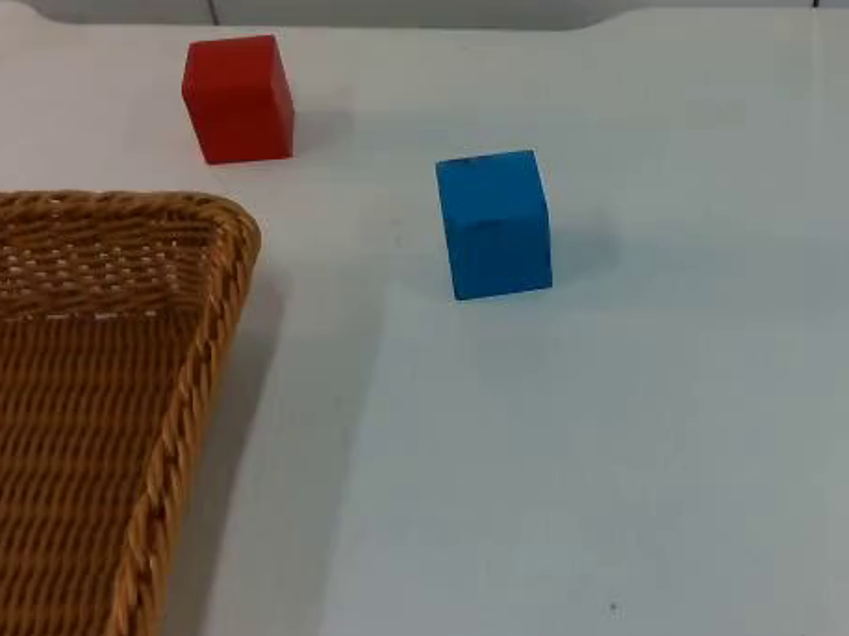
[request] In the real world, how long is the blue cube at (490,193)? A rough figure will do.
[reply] 0.07 meters
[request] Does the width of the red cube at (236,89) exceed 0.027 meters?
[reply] yes
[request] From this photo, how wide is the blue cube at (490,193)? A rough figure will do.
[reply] 0.05 meters
